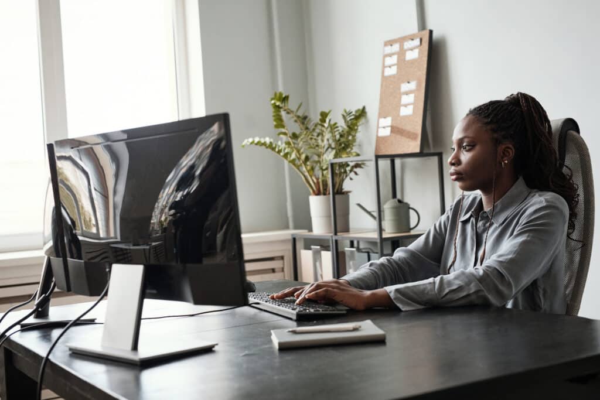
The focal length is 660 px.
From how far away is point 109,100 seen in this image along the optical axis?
151 inches

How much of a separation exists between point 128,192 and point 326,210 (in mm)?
2283

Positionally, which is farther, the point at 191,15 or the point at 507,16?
the point at 191,15

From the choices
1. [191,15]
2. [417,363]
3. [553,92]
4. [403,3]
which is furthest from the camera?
[191,15]

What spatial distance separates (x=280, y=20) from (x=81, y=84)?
125cm

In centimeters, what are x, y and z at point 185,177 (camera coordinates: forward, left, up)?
(122, 21, 4)

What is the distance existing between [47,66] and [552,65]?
2.55m

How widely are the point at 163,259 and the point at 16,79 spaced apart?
2.73 metres

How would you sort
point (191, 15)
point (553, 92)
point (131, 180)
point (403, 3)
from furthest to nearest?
point (191, 15) > point (403, 3) > point (553, 92) > point (131, 180)

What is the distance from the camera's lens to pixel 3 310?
3047mm

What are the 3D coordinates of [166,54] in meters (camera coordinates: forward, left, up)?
(4.05, 0.81, 0.89)

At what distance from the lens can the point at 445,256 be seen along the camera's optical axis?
197cm

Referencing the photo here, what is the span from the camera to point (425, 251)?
79.0 inches

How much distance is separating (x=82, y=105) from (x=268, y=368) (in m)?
3.03

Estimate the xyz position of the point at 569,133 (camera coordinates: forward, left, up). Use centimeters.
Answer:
(177, -72, 18)

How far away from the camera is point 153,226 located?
1269mm

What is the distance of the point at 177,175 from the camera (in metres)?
1.23

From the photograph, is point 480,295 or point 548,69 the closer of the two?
point 480,295

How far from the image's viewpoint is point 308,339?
120 cm

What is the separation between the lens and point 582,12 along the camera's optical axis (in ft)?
8.02

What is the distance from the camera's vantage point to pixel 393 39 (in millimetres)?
3295

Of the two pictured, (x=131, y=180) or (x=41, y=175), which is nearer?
(x=131, y=180)

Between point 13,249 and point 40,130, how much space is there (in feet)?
2.16
